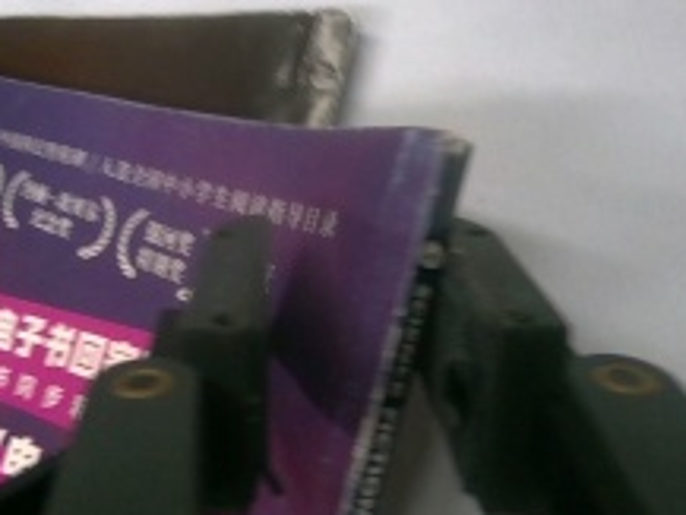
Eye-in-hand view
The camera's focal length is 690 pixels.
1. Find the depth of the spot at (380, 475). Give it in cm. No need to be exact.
9 cm
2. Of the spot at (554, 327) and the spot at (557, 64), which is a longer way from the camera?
The spot at (557, 64)
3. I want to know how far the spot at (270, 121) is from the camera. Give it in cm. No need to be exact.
14 cm
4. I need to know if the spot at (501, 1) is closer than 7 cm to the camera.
Nope
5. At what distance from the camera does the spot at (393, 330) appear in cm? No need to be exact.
8 cm
